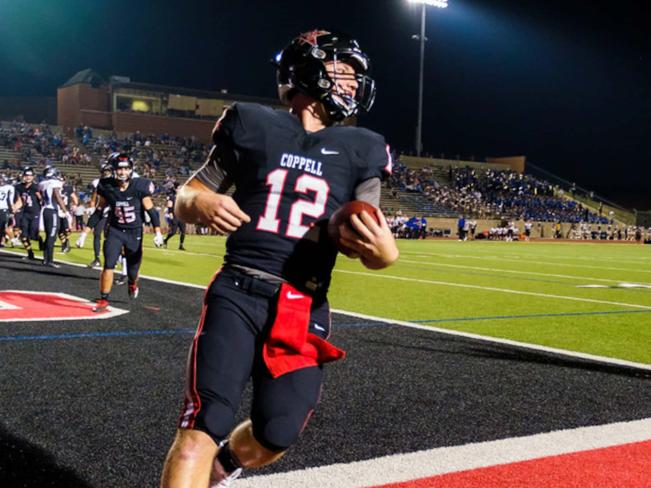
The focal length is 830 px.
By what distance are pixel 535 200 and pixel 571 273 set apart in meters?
43.8

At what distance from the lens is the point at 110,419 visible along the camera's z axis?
191 inches

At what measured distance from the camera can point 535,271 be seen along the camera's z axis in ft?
61.8

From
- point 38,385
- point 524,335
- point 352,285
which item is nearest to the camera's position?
point 38,385

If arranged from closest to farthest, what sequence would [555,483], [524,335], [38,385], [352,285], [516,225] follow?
[555,483] → [38,385] → [524,335] → [352,285] → [516,225]

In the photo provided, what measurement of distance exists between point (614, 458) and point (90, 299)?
8.23 m

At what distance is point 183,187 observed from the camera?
112 inches

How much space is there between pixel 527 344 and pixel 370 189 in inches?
221

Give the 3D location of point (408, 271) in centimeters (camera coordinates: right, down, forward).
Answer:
(180, 59, 1789)

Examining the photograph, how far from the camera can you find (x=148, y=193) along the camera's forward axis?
414 inches

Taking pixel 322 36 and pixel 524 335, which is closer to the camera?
pixel 322 36

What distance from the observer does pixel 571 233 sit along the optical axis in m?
54.5

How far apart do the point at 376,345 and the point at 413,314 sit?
2629 millimetres

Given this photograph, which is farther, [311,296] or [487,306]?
[487,306]

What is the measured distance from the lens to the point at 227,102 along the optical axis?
64.5m

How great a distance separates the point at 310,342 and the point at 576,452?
2.25 m

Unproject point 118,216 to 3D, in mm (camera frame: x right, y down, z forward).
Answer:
(-2514, -332, 10303)

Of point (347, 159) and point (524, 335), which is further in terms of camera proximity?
point (524, 335)

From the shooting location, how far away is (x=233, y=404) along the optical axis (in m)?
2.65

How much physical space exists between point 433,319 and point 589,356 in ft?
8.89

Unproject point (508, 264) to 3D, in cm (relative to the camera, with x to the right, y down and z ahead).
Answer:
(472, 53, 2129)

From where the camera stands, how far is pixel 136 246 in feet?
34.4

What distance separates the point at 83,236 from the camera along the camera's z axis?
22.2 meters
